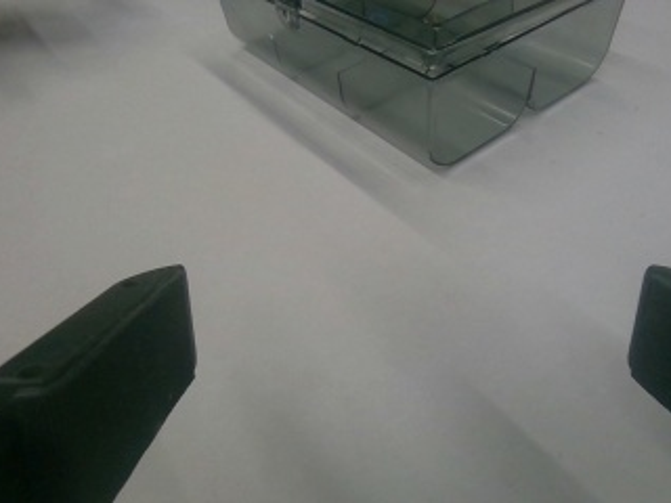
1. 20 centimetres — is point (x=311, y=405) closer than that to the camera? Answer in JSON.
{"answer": true}
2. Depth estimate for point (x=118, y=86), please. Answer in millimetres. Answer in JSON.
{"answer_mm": 279}
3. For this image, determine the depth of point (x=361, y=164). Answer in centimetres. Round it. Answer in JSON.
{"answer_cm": 20}
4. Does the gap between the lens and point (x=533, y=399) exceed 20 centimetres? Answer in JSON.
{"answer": false}
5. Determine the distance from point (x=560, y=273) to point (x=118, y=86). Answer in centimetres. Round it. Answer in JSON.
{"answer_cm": 27}
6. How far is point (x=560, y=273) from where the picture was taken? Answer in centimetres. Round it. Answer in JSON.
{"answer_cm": 15}
